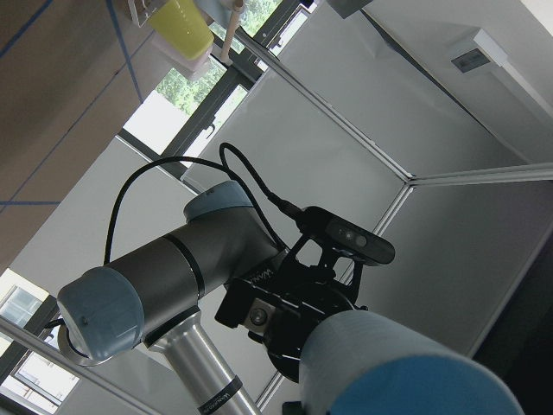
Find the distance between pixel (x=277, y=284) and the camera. around 38.7 centimeters
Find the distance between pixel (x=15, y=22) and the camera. around 46.3 centimeters
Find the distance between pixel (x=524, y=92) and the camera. around 248.0 centimeters
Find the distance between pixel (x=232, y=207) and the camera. around 49.8 centimeters
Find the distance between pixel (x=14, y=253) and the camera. around 113.3 centimeters
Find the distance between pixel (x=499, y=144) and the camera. around 309.9 centimeters
